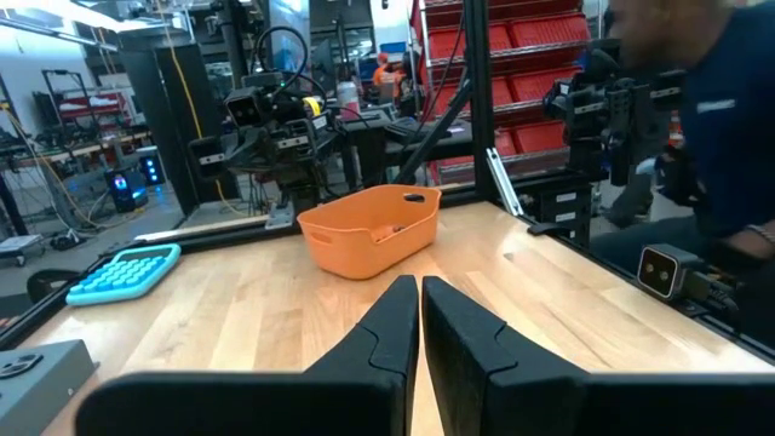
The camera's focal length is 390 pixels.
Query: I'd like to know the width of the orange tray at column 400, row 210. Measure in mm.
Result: It measures about 209 millimetres.
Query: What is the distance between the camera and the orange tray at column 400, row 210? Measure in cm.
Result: Around 66.7 centimetres.
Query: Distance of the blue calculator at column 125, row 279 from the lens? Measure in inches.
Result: The depth is 22.4 inches.
